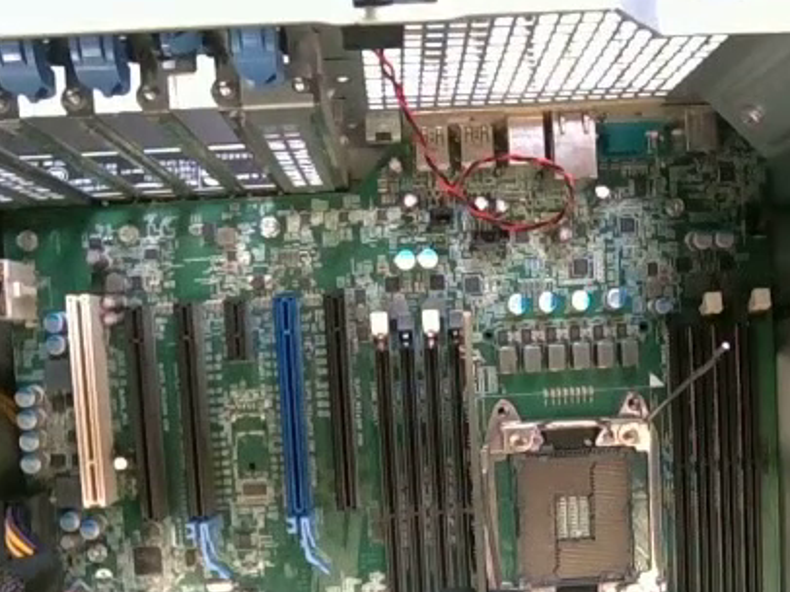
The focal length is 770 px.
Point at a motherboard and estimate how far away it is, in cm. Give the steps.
Position in the image: (310, 411)
Edges: (21, 432), (773, 406)
Size in pixels = √((773 - 21)² + (432 - 406)²) = 752 px
Actual size ≈ 32.0 cm
Distance = focal length × actual size / size in pixels = 770 × 32.0 / 752 = 32.8 cm
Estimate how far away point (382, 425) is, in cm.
32.4
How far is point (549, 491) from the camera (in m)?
0.329
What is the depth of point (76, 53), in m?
0.191
